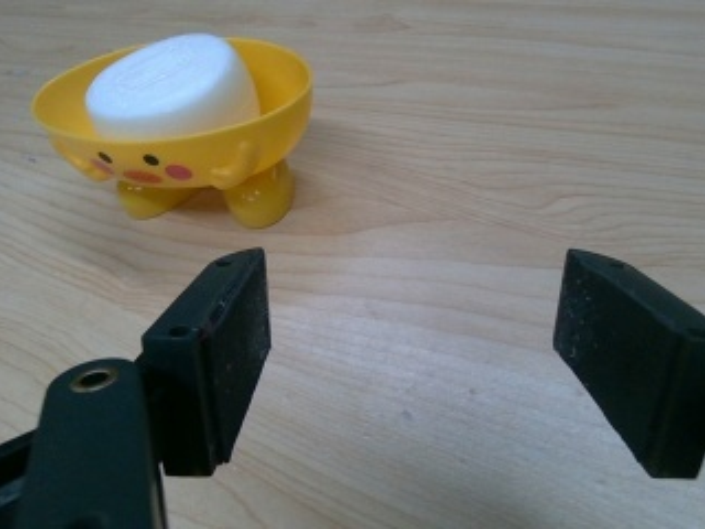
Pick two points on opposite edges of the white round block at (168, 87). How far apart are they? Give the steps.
Actual size: about 6.3 cm
Endpoints: (86, 107), (247, 70)
Apparent size = sqrt((247 - 86)^2 + (107 - 70)^2) = 165 px
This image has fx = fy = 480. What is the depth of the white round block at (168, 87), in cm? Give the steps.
Distance from the camera = focal length * actual size / apparent size = 480 * 6.3 / 165 = 18.3 cm
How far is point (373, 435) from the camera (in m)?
0.152
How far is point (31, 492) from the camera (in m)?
0.048
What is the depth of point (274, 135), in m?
0.180
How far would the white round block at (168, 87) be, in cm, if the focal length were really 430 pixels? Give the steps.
Distance from the camera = focal length * actual size / apparent size = 430 * 6.3 / 165 = 16.4 cm
